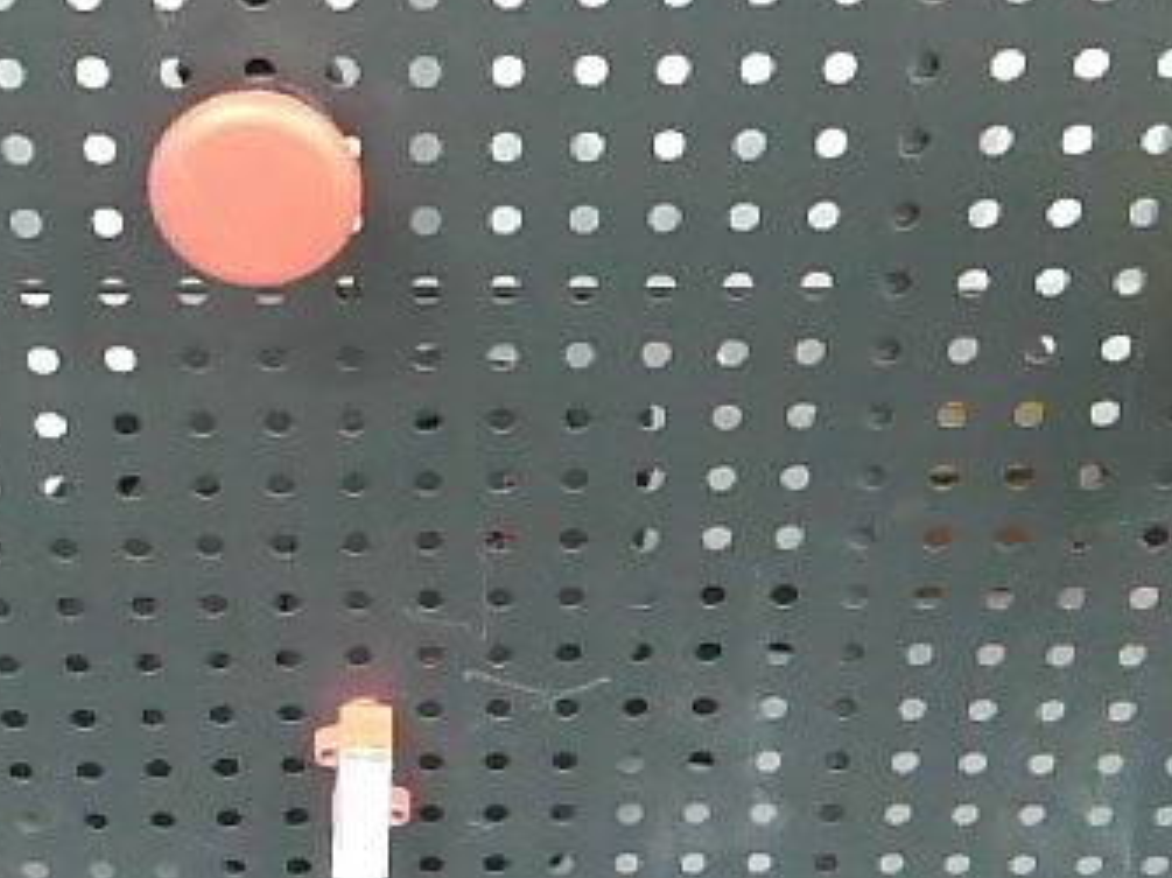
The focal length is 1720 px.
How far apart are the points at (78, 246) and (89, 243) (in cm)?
0.2
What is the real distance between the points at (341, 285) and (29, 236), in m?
0.06
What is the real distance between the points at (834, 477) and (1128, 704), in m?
0.10
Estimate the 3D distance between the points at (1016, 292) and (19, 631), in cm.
22.7
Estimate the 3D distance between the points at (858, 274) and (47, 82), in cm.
16.4
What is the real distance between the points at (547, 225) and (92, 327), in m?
0.09
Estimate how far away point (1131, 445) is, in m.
0.37
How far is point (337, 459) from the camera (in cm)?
36.6
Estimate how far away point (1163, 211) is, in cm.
34.4
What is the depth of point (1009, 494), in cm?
37.3
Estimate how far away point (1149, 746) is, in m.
0.40
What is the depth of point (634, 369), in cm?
35.7
